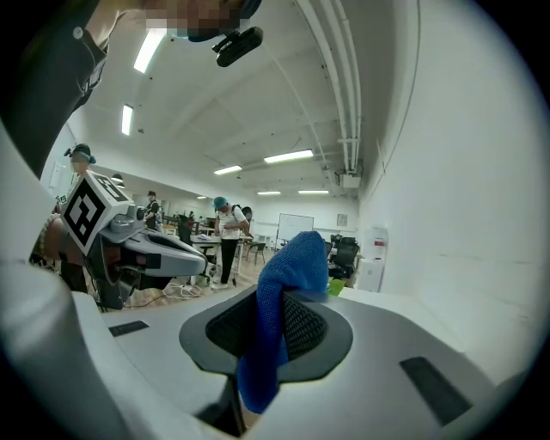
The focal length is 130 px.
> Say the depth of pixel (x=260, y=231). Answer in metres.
Relative to the camera, pixel (x=260, y=231) sits at a depth of 5.51 meters.
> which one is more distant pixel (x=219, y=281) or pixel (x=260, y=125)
Seen from the camera, of pixel (x=219, y=281) and pixel (x=260, y=125) the further one is pixel (x=260, y=125).
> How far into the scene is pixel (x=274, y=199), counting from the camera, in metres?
Relative to the camera, pixel (x=274, y=199) sits at a depth of 5.51 meters.
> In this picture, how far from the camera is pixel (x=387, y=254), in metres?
The distance between the lens and pixel (x=387, y=254) is 1.29 meters.
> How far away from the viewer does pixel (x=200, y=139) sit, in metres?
The range from the camera to pixel (x=200, y=139) is 3.43 meters.
